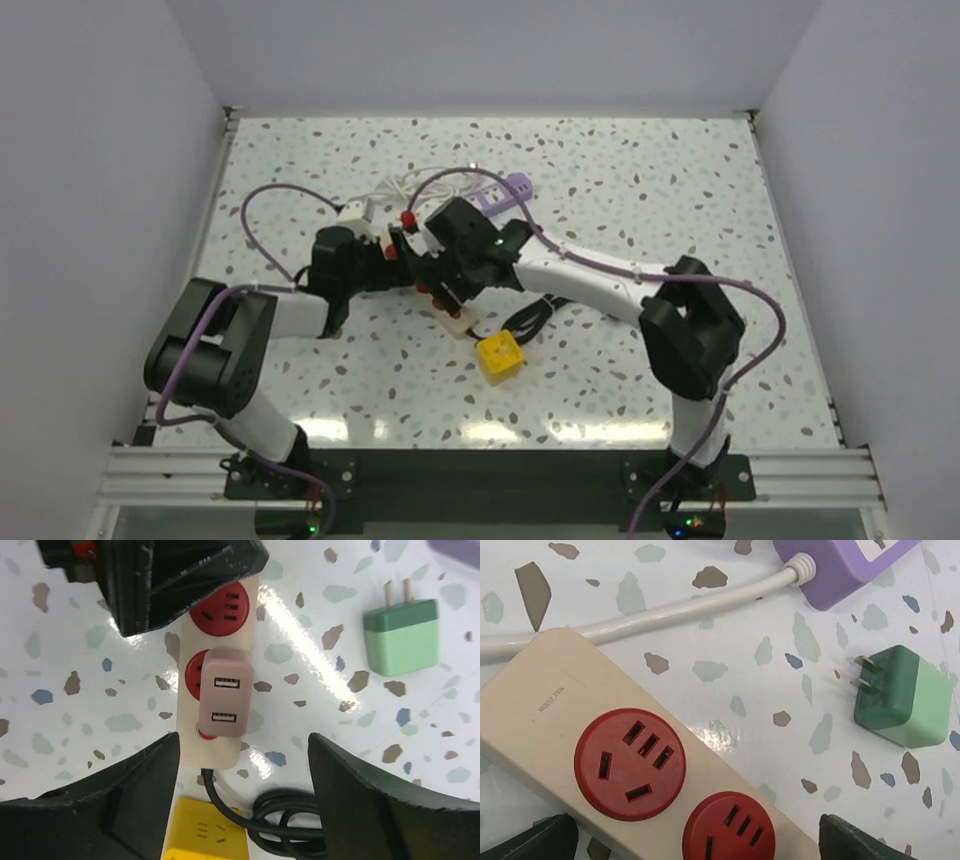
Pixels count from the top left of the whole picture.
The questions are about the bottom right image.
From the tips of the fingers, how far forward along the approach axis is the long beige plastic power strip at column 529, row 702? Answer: 0.014 metres
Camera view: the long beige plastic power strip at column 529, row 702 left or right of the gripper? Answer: left
